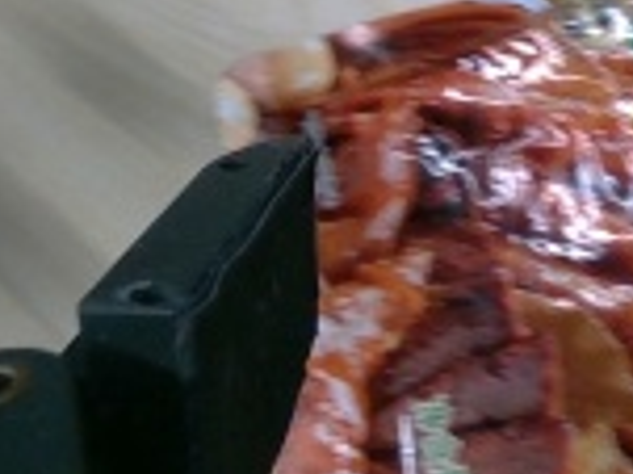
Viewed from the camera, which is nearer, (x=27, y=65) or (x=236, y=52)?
(x=236, y=52)

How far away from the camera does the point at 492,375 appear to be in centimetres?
17.6

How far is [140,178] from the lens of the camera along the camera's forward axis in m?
0.247

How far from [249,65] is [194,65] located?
2.0 centimetres

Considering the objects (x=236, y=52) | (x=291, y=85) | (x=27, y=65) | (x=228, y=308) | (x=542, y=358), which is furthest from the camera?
(x=27, y=65)

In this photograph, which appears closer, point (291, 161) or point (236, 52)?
point (291, 161)

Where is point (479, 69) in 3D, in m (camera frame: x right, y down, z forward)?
(0.037, -0.038, 0.205)

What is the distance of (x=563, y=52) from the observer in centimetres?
19.7

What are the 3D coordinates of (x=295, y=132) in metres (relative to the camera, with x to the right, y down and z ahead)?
(-0.004, -0.025, 0.222)

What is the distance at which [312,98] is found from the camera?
224 millimetres

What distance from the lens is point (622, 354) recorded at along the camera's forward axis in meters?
0.167

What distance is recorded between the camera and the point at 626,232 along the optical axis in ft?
0.572

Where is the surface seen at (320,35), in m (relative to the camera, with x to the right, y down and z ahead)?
(0.001, -0.053, 0.241)

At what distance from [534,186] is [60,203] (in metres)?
0.130

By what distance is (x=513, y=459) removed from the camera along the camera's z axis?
0.171 metres

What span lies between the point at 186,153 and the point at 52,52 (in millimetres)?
65

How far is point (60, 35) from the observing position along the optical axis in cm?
28.1

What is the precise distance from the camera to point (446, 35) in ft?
0.713

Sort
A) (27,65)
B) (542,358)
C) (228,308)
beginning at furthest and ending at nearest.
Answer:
(27,65), (542,358), (228,308)

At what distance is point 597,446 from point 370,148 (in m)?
0.082

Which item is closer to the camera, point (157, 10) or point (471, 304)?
point (471, 304)
